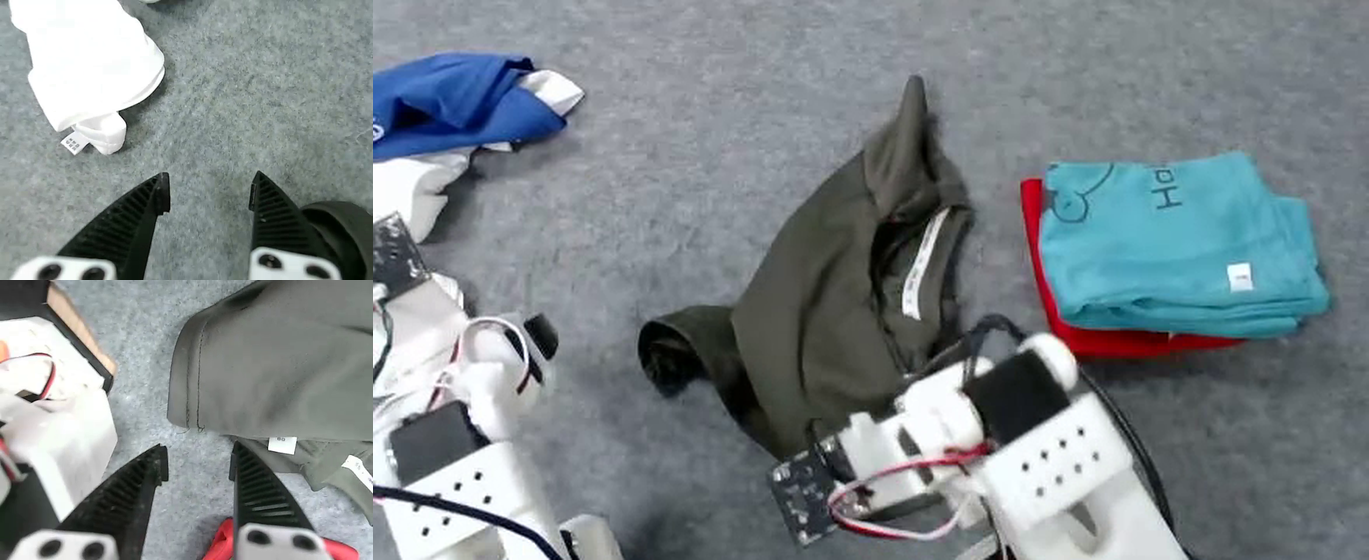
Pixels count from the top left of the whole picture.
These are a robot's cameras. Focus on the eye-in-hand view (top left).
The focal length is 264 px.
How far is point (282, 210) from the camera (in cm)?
9.9
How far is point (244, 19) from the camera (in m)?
0.215
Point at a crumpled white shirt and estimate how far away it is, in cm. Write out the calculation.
Position in the image: (88, 58)
Edge pixels: (28, 77), (163, 77)
Apparent size = 163 − 28 = 135 px
True size ≈ 9.0 cm
Depth = focal length × true size ÷ apparent size = 264 × 9.0 ÷ 135 = 17.6 cm
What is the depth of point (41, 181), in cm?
19.3
